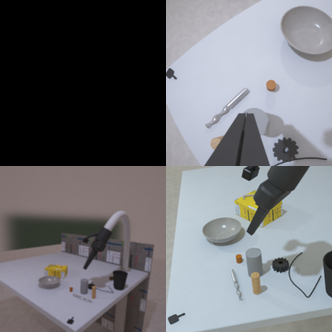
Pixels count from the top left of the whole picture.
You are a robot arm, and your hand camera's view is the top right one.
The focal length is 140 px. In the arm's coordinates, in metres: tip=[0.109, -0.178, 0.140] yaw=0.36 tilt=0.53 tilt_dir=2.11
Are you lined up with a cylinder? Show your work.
Cylinder: pixel (260, 119)
Where the gripper would land: (254, 120)
Offset right in the image ≈ 0.009 m
Offset up in the image ≈ 0.001 m
Image right, in the arm's axes = (cos(yaw), sin(yaw)) = (cos(0.36), sin(0.36)) = (0.936, 0.352)
Image up, in the arm's axes = (-sin(yaw), cos(yaw)) = (-0.352, 0.936)
Move = offset right * image right + offset up * image up = 0.009 * (0.936, 0.352) + 0.001 * (-0.352, 0.936) = (0.008, 0.004) m
Target = tip + move = (0.109, -0.178) + (0.008, 0.004) = (0.117, -0.174) m
Length of the move = sqrt(0.008^2 + 0.004^2) = 0.009 m
Lined up (within 0.02 m)? 0.009 < 0.02, so yes
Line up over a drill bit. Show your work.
Drill bit: pixel (228, 106)
Where the gripper would land: (254, 120)
Offset right in the image ≈ -0.060 m
Offset up in the image ≈ 0.026 m
Image right, in the arm's axes = (cos(yaw), sin(yaw)) = (cos(0.36), sin(0.36)) = (0.936, 0.352)
Image up, in the arm's axes = (-sin(yaw), cos(yaw)) = (-0.352, 0.936)
Move = offset right * image right + offset up * image up = -0.060 * (0.936, 0.352) + 0.026 * (-0.352, 0.936) = (-0.065, 0.003) m
Target = tip + move = (0.109, -0.178) + (-0.065, 0.003) = (0.044, -0.175) m
Length of the move = sqrt((-0.065)^2 + 0.003^2) = 0.065 m
Lined up already (within 0.02 m)? 0.065 >= 0.02, so no
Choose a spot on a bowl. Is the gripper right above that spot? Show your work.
Bowl: pixel (309, 29)
Where the gripper would land: (254, 120)
Offset right in the image ≈ 0.123 m
Offset up in the image ≈ 0.206 m
Image right, in the arm's axes = (cos(yaw), sin(yaw)) = (cos(0.36), sin(0.36)) = (0.936, 0.352)
Image up, in the arm's axes = (-sin(yaw), cos(yaw)) = (-0.352, 0.936)
Move = offset right * image right + offset up * image up = 0.123 * (0.936, 0.352) + 0.206 * (-0.352, 0.936) = (0.043, 0.236) m
Target = tip + move = (0.109, -0.178) + (0.043, 0.236) = (0.152, 0.058) m
Length of the move = sqrt(0.043^2 + 0.236^2) = 0.240 m
Lined up (within 0.02 m)? 0.240 >= 0.02, so no
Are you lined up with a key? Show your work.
Key: pixel (170, 73)
Where the gripper would land: (254, 120)
Offset right in the image ≈ -0.229 m
Offset up in the image ≈ 0.100 m
Image right, in the arm's axes = (cos(yaw), sin(yaw)) = (cos(0.36), sin(0.36)) = (0.936, 0.352)
Image up, in the arm's axes = (-sin(yaw), cos(yaw)) = (-0.352, 0.936)
Move = offset right * image right + offset up * image up = -0.229 * (0.936, 0.352) + 0.100 * (-0.352, 0.936) = (-0.250, 0.013) m
Target = tip + move = (0.109, -0.178) + (-0.250, 0.013) = (-0.141, -0.165) m
Length of the move = sqrt((-0.250)^2 + 0.013^2) = 0.250 m
Lined up (within 0.02 m)? 0.250 >= 0.02, so no
